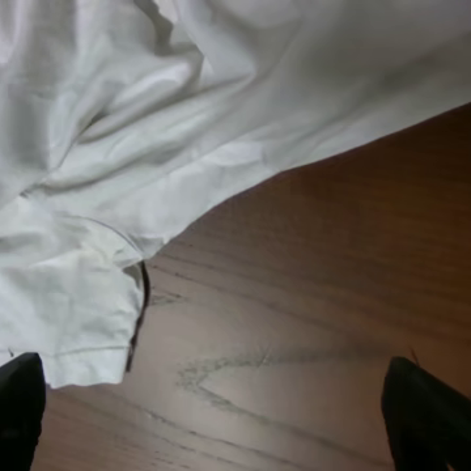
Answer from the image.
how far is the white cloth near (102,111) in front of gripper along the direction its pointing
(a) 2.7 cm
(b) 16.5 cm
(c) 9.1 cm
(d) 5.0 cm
b
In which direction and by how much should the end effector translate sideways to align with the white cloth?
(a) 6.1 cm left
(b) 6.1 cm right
a
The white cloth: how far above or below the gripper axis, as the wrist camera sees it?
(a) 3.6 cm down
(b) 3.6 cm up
b
